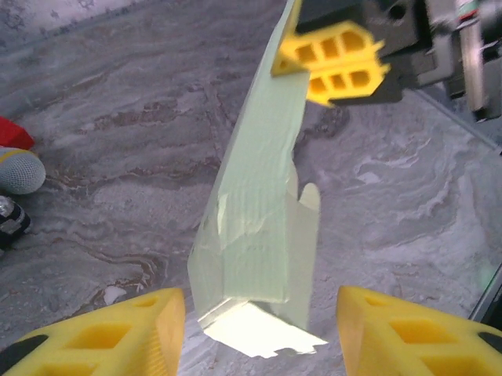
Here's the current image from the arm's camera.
Compute the distance from the fingertips to the pale green box at (x=259, y=204).
=> approx. 4.3 cm
